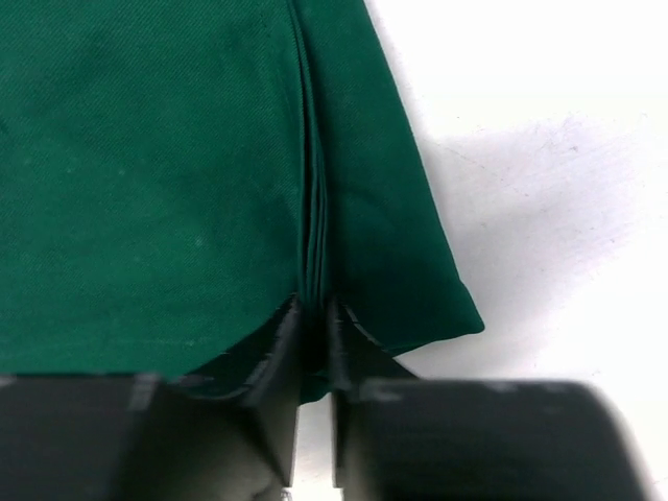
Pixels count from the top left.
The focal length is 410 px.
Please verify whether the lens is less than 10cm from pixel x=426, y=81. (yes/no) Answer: No
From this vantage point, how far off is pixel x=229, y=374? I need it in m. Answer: 0.077m
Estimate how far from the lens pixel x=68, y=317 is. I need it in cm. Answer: 15.5cm
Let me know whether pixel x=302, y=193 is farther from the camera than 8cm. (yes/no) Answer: Yes
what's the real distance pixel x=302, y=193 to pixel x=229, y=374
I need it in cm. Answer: 7.7cm
